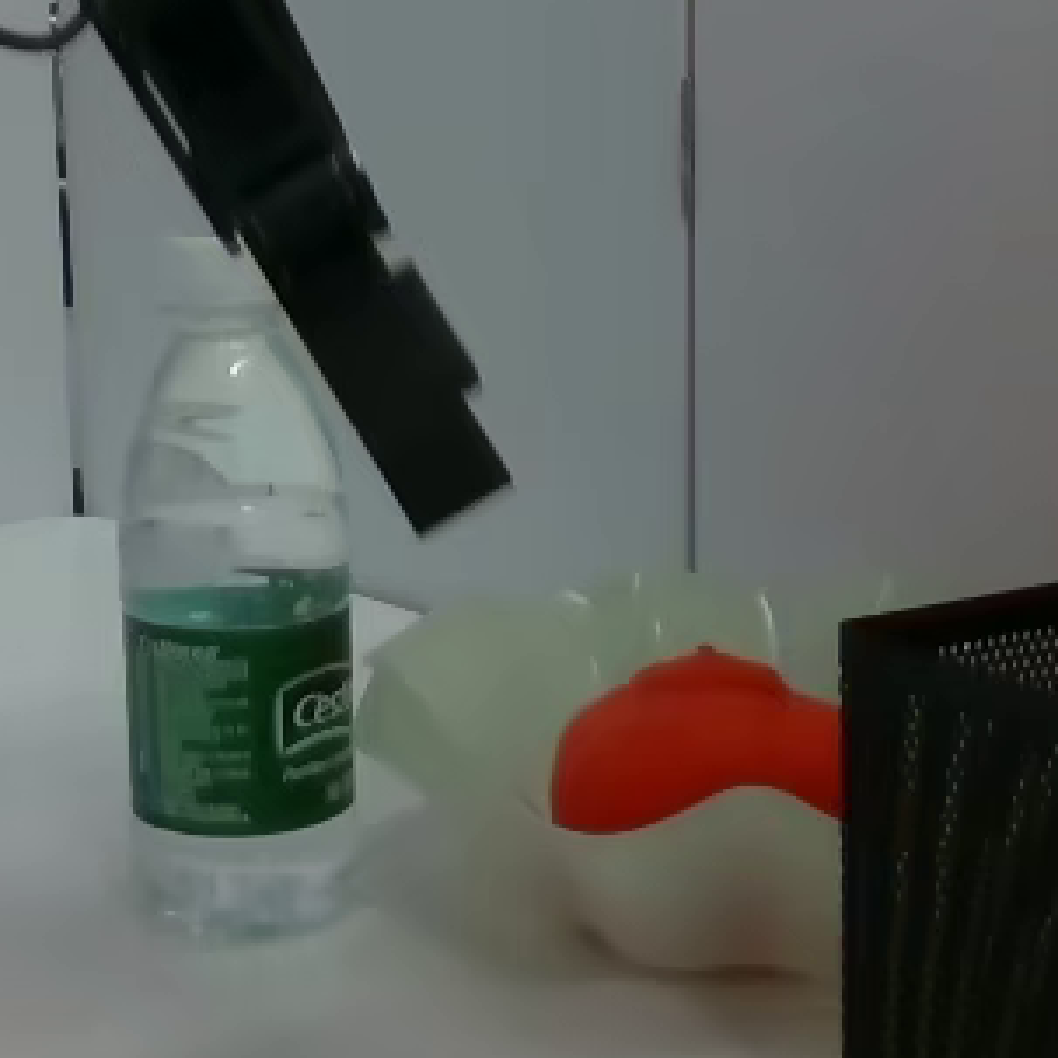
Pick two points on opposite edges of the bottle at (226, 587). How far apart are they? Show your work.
Physical size ≈ 5.8 cm
Endpoints: (122, 593), (349, 582)
Apparent size = √((349 - 122)² + (593 - 582)²) = 227 px
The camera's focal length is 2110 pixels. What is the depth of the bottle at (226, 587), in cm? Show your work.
Depth = focal length × physical size / apparent size = 2110 × 5.8 / 227 = 53.9 cm
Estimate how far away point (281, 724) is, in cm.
52.8
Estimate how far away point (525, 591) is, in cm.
80.4
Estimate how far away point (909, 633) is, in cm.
41.7
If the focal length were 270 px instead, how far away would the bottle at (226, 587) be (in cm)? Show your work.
Depth = focal length × physical size / apparent size = 270 × 5.8 / 227 = 6.9 cm
